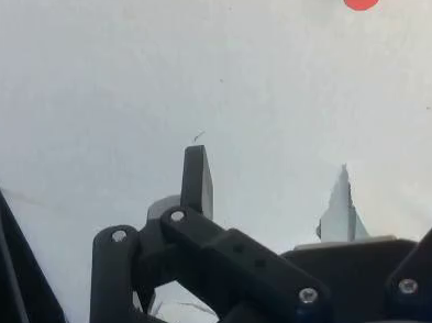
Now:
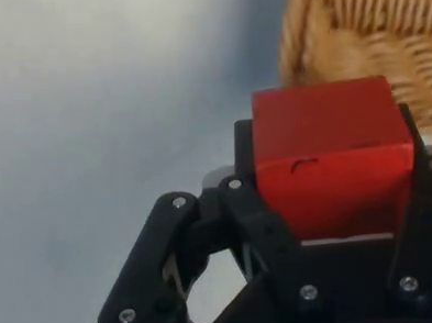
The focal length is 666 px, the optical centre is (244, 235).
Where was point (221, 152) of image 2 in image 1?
out of view
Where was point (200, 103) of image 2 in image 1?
out of view
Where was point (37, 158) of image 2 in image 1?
out of view
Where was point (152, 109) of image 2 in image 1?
out of view
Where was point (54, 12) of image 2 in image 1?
out of view
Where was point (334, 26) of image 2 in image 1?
out of view
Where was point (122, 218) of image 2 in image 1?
out of view
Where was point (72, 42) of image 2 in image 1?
out of view
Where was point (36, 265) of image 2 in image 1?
out of view
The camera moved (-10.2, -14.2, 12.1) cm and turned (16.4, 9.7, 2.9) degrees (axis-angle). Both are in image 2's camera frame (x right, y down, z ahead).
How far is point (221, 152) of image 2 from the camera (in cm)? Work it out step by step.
Same point in image 1: out of view, so can't triangulate
Estimated depth ~ 36.7 cm
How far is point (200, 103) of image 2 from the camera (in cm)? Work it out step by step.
Same point in image 1: out of view, so can't triangulate
Estimated depth ~ 35.1 cm
